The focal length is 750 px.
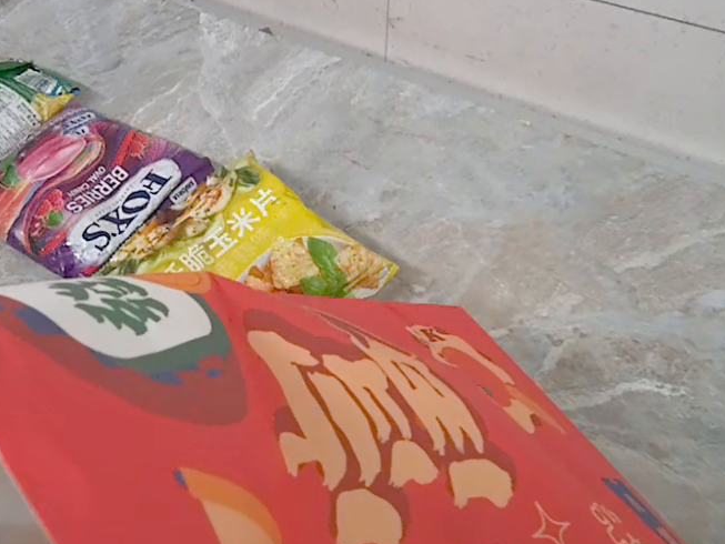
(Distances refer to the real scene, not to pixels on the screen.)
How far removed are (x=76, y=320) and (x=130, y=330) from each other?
1.2cm

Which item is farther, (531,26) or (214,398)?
(531,26)

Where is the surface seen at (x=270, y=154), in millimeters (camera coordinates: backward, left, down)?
(-561, 74, -80)

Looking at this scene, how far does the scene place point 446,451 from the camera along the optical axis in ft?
0.694

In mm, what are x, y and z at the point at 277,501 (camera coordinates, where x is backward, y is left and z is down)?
(-142, 18, 42)

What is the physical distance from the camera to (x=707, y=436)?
1.364 ft

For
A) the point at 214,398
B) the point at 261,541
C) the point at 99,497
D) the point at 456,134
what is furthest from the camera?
the point at 456,134

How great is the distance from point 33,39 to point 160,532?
69.3cm

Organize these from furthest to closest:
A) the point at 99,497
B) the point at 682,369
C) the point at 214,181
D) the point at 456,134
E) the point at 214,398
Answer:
the point at 456,134 > the point at 214,181 > the point at 682,369 > the point at 214,398 > the point at 99,497

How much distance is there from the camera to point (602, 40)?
1.835 feet

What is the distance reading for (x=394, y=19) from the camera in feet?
2.099

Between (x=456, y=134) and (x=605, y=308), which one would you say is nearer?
(x=605, y=308)

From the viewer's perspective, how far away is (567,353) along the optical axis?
0.448 metres

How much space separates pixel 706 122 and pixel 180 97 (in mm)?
389

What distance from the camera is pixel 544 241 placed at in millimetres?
504

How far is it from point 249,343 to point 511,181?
1.281 feet

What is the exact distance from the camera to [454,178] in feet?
1.784

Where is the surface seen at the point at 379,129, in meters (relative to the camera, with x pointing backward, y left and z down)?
(-0.580, -0.007, -0.098)

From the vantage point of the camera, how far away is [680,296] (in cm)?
47.5

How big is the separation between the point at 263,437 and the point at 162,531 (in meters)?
0.052

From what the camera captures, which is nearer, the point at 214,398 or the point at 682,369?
the point at 214,398

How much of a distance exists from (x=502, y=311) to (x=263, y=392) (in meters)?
0.316

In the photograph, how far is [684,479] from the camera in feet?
1.311
